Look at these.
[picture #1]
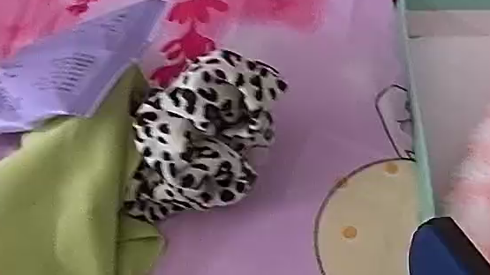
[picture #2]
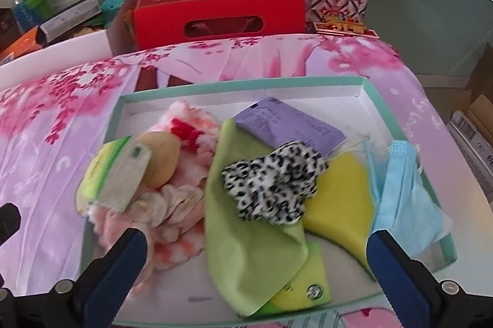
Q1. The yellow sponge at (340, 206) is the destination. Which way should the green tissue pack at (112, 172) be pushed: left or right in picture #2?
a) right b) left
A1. a

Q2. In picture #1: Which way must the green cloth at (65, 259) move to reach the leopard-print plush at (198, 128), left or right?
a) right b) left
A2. a

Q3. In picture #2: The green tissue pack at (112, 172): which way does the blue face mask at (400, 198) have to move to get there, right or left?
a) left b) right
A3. a

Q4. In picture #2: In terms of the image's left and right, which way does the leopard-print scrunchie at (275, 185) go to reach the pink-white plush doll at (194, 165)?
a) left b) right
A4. a

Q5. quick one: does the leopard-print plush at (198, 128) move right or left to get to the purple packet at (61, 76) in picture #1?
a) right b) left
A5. b

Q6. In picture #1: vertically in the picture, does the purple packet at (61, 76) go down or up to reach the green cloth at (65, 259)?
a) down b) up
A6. a

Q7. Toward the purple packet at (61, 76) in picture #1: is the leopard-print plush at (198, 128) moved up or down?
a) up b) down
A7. a

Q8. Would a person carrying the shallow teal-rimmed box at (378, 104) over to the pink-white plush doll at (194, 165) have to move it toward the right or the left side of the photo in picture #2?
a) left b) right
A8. a

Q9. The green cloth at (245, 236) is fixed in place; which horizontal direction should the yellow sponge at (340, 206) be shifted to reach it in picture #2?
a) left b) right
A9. a

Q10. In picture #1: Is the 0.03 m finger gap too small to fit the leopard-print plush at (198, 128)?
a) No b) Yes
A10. b

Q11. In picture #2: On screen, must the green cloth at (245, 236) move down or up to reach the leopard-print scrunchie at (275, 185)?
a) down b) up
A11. b

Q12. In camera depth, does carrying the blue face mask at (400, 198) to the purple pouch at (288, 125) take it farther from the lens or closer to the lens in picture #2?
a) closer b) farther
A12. b

